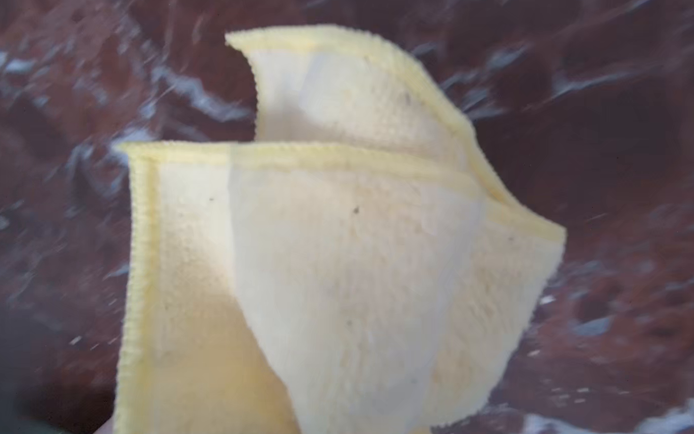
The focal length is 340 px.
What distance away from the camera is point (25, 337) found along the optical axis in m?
0.178

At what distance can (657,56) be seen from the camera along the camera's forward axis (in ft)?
0.497

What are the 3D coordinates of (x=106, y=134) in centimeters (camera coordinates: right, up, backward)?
(-11.5, 3.6, -16.6)

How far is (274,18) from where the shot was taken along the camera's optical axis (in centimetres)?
15.8

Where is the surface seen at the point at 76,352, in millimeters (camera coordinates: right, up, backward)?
(-142, -67, -177)

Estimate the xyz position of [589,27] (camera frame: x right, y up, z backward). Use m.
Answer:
(0.104, 0.076, -0.152)

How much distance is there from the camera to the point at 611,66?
0.501 ft

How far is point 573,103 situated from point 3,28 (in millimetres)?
264

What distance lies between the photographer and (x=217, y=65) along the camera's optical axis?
16.1 cm

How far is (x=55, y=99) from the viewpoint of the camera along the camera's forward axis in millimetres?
166

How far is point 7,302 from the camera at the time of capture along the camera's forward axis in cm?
17.6

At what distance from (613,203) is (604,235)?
0.014m

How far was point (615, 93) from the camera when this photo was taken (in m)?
0.154

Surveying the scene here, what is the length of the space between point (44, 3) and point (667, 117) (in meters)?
0.285

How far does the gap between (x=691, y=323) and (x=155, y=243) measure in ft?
0.756

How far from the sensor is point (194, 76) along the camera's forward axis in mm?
162

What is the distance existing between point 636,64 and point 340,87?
14.2 cm
